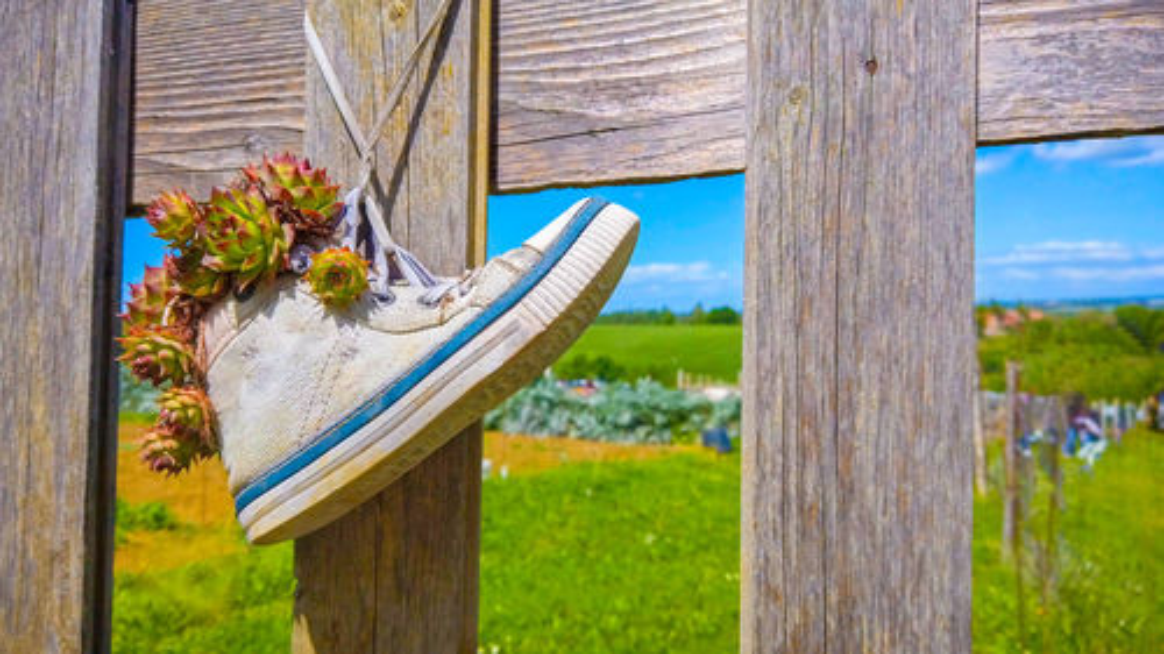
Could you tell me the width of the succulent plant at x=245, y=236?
5.0 cm
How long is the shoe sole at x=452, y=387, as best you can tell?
22.9 cm
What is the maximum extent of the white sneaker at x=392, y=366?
22.2 cm
